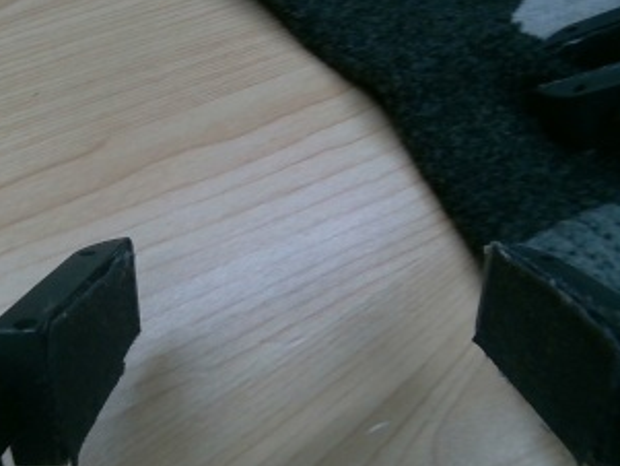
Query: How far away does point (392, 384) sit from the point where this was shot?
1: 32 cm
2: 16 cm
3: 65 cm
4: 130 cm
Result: 2
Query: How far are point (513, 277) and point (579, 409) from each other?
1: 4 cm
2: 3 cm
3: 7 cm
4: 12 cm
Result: 2
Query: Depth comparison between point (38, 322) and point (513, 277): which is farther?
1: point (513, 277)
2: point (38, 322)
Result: 1
